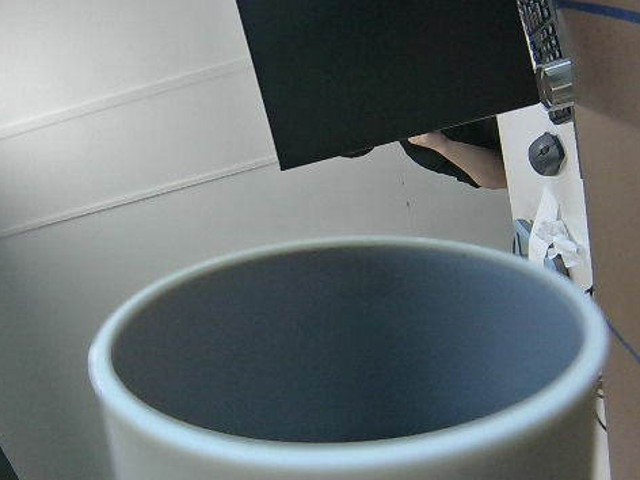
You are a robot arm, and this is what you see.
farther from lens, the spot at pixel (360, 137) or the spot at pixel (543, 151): the spot at pixel (543, 151)
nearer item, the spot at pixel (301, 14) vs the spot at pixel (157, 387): the spot at pixel (157, 387)
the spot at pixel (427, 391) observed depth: 147 millimetres
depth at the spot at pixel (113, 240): 2862 millimetres
